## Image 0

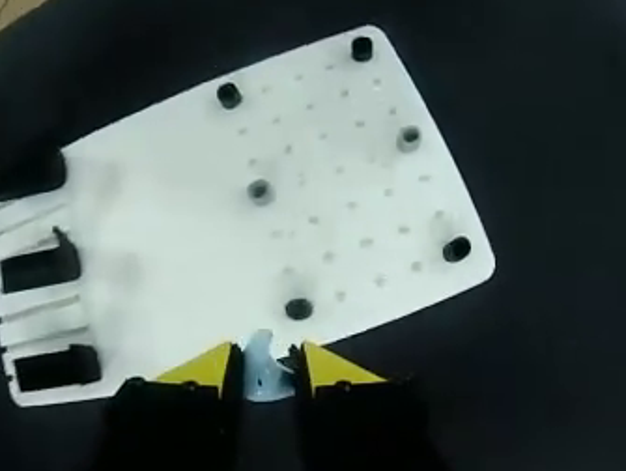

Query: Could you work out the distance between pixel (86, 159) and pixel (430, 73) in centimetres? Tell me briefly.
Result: It comes to 21.5 cm.
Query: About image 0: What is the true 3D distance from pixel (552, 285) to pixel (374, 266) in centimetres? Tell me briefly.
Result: Roughly 10.2 cm.
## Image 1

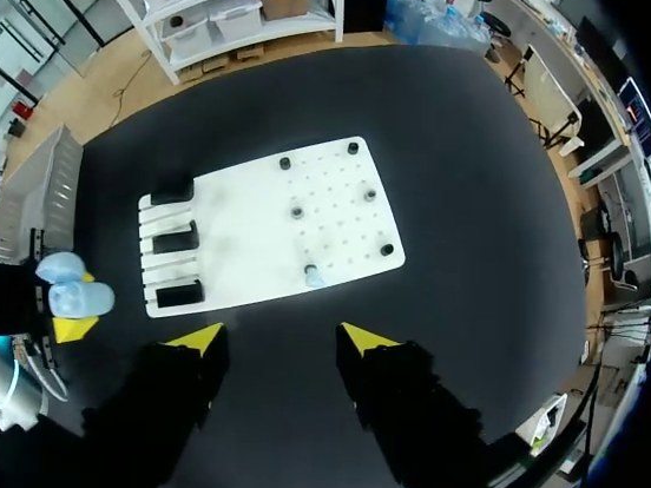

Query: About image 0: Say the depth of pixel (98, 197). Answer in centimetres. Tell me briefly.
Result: Roughly 20.7 cm.
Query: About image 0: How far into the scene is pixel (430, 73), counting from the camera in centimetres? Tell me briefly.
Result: It's 21.1 cm away.
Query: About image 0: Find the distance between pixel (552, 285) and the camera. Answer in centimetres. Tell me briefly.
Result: Depth: 18.6 cm.
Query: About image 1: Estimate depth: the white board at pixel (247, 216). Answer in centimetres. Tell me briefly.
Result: Estimated at 25.8 cm.
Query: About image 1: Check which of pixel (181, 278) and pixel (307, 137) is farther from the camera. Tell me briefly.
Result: The farther one is pixel (307, 137).
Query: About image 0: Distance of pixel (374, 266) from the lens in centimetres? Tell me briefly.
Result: Somewhere near 19.0 cm.
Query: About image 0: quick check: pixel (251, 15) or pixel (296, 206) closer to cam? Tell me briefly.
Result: Pixel (296, 206) is the nearer one.
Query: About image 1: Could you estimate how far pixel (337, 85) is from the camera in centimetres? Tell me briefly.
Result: 30.3 cm, roughly.
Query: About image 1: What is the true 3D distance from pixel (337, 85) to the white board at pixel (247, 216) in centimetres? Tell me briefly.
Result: Estimated: 22.7 cm.
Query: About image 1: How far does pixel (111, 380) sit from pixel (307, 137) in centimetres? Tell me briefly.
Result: That's roughly 43.0 cm.
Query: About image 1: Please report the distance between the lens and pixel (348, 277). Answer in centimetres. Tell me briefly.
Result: 25.0 cm, roughly.
